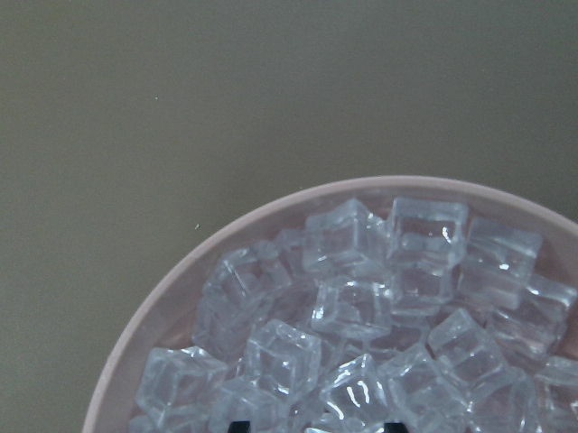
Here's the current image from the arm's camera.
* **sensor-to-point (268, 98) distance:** 240 mm
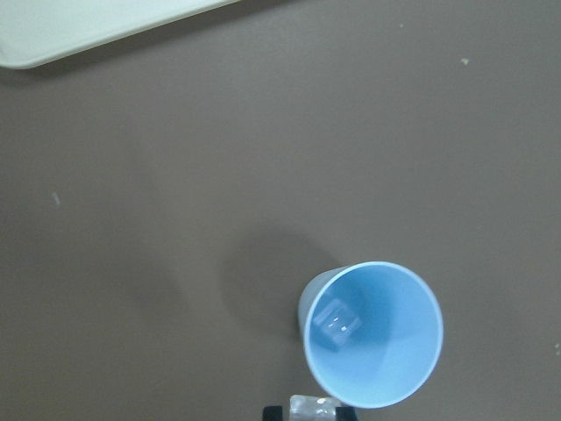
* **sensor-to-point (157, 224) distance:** 289 mm
